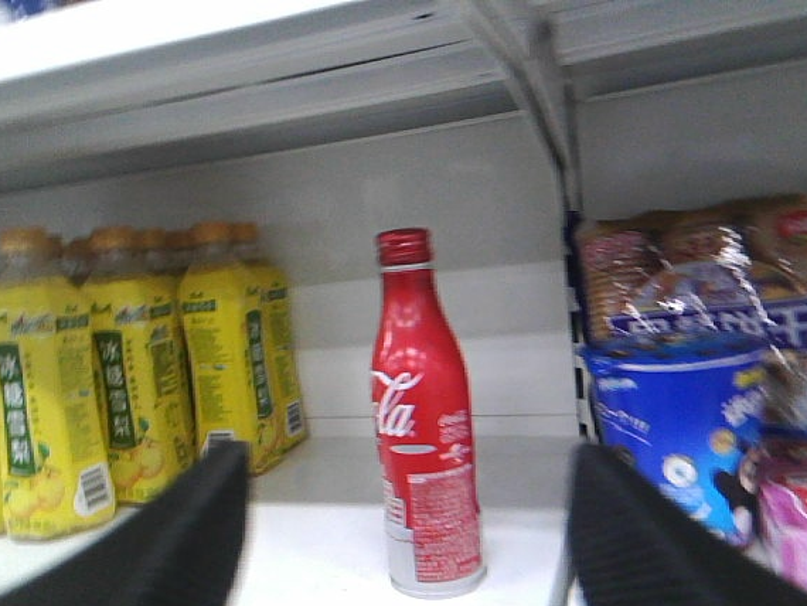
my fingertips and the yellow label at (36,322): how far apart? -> 432 mm.
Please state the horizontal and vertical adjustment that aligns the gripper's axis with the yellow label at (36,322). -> 252 mm to the left; 100 mm down.
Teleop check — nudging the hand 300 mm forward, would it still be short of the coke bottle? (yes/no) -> No.
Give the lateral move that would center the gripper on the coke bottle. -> 3 mm to the right.
